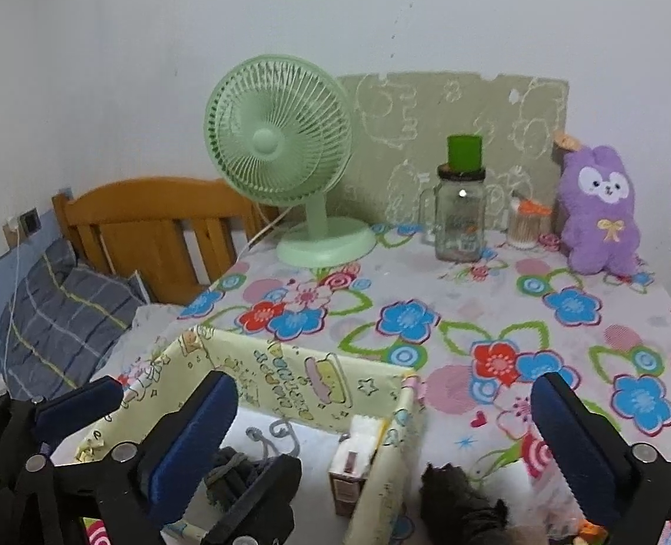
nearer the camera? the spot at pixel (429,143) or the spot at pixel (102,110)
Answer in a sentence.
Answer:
Of the two, the spot at pixel (429,143) and the spot at pixel (102,110), the one nearest the camera is the spot at pixel (429,143).
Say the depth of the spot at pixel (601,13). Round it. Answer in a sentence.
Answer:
Along the camera's viewing axis, the spot at pixel (601,13) is 14 inches out.
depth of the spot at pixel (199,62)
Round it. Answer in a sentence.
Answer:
From the viewpoint of this photo, the spot at pixel (199,62) is 26 inches away.
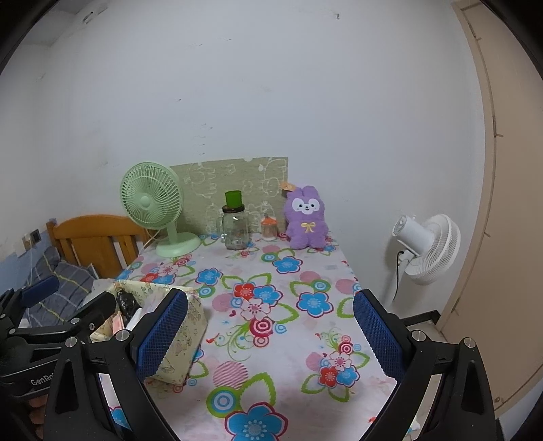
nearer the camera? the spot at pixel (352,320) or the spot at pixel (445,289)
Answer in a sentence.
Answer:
Of the two, the spot at pixel (352,320) and the spot at pixel (445,289), the one nearest the camera is the spot at pixel (352,320).
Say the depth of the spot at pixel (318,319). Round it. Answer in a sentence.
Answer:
Along the camera's viewing axis, the spot at pixel (318,319) is 15 inches out.
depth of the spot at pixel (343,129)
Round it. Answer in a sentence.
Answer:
From the viewpoint of this photo, the spot at pixel (343,129) is 26 inches away.
